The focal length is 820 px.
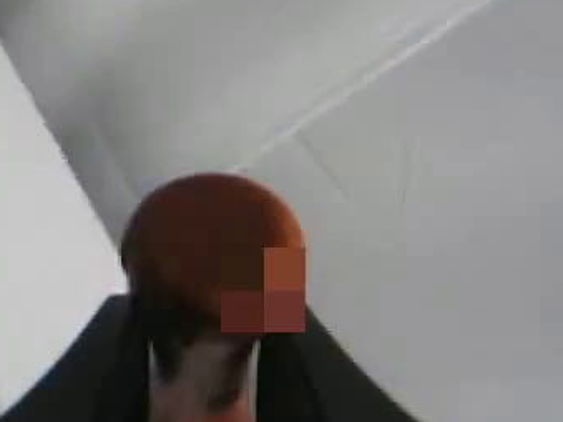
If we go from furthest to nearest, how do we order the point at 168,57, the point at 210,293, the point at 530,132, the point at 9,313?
the point at 168,57, the point at 530,132, the point at 9,313, the point at 210,293

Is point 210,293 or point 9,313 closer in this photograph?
point 210,293

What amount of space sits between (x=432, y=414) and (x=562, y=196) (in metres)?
0.20

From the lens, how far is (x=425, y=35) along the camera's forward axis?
639mm

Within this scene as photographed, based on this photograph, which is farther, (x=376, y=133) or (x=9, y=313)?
(x=376, y=133)

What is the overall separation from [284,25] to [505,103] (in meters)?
0.18

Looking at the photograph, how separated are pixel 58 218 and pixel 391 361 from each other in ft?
0.98

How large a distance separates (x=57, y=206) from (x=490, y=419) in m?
0.38

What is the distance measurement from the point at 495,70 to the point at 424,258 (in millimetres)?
158

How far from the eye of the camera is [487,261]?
26.05 inches

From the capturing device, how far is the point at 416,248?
683 mm

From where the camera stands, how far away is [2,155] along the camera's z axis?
617 millimetres

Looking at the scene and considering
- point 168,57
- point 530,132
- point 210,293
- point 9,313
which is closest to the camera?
point 210,293

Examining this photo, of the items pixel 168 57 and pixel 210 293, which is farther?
pixel 168 57

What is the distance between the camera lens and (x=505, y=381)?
2.195 ft

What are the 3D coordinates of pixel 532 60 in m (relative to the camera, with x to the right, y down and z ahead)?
(0.181, -0.110, 0.619)

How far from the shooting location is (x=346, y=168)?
69.2 centimetres

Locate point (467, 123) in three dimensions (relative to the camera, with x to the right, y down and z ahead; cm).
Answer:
(14.1, -6.7, 64.7)

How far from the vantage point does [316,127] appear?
69.1 cm

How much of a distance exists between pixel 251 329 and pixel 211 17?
622 millimetres

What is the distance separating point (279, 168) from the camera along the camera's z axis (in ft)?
2.34

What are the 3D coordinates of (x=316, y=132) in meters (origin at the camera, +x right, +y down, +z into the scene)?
(0.029, -0.066, 0.692)

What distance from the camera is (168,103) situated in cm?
73.3
